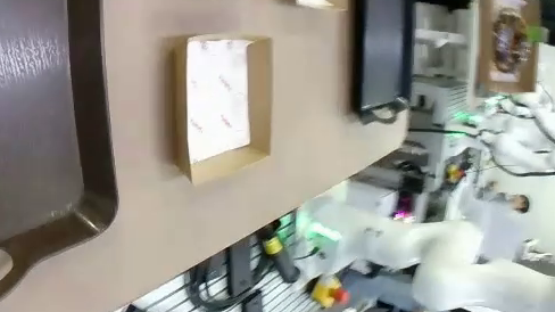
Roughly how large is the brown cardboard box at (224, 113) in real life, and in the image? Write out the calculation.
Real size ≈ 15.3 cm
Endpoints: (223, 35), (225, 175)
Size in pixels = √((225 - 223)² + (175 - 35)²) = 140 px
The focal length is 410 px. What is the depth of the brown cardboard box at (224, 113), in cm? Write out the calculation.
Distance from the camera = focal length · real size / size in pixels = 410 · 15.3 / 140 = 44.8 cm
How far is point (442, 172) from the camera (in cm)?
234.0
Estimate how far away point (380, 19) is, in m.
0.69
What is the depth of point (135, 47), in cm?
33.4
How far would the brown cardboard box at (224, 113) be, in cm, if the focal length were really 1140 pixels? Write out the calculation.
Distance from the camera = focal length · real size / size in pixels = 1140 · 15.3 / 140 = 124.6 cm
